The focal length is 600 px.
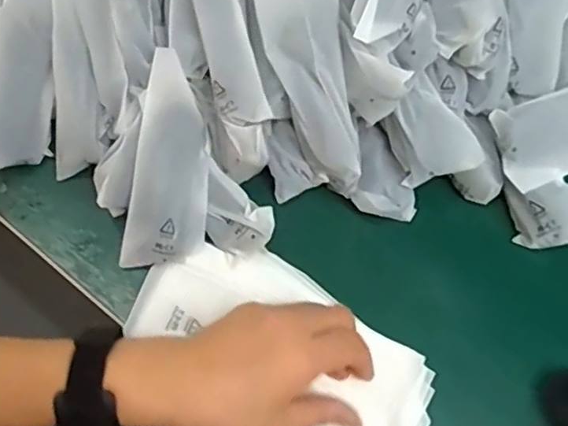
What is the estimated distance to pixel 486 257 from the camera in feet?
1.58

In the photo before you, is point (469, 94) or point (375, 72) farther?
point (469, 94)

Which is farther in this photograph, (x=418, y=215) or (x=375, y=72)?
(x=418, y=215)

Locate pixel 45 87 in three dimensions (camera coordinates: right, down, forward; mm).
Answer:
(-186, -97, 448)

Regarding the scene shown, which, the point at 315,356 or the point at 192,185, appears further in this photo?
the point at 192,185

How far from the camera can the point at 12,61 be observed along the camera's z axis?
436 millimetres

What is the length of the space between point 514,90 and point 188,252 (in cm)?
26.7

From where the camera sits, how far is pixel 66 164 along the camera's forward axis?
1.463 ft

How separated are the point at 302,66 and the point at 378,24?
0.06m

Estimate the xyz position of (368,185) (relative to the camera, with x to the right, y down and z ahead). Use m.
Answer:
(0.061, -0.021, 0.455)

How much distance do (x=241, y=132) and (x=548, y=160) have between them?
218 mm

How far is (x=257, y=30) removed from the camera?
41.6 cm

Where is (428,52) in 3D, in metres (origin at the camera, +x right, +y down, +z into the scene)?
(0.097, -0.109, 0.418)

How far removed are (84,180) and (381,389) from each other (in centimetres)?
26.2

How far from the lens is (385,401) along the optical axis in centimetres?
41.1

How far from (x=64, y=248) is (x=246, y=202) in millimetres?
139

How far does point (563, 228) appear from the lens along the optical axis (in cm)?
44.3

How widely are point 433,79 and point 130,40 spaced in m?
0.22

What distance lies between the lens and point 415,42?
0.41m

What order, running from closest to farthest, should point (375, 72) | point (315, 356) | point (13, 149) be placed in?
point (315, 356), point (375, 72), point (13, 149)

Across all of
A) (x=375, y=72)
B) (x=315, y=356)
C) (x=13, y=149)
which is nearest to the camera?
(x=315, y=356)

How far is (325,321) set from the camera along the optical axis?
373 mm

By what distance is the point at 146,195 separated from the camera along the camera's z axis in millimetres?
422
